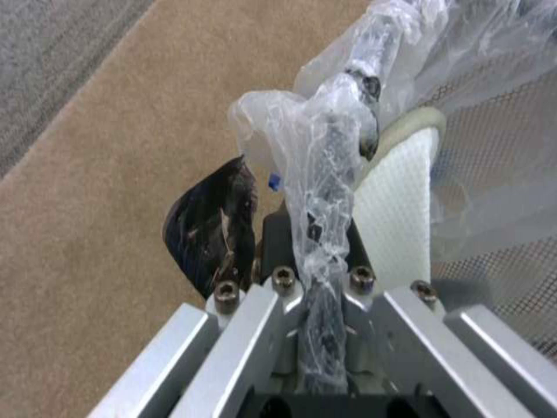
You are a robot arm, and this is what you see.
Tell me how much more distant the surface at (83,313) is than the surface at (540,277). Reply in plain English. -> Roughly 14.3 cm farther from the camera.
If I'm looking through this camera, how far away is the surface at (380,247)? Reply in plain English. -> The depth is 15.9 cm.
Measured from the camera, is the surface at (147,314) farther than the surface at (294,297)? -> yes
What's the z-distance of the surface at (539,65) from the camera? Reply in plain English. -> Roughly 14.5 cm.
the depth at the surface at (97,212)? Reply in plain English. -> 36.2 cm or so.
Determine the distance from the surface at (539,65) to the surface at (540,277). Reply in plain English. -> I get 10.1 cm.
